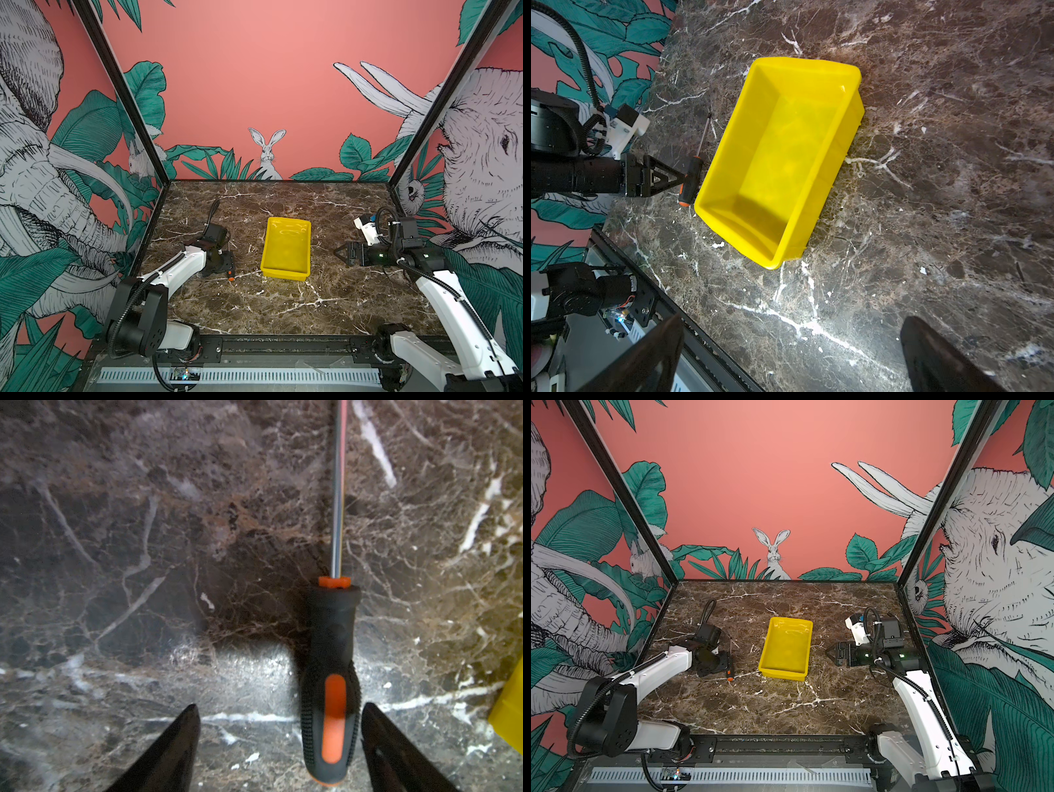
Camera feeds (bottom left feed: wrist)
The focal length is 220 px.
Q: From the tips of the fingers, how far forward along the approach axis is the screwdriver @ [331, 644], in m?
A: Approximately 0.017 m.
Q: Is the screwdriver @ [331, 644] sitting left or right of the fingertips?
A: It's right for the screwdriver @ [331, 644].
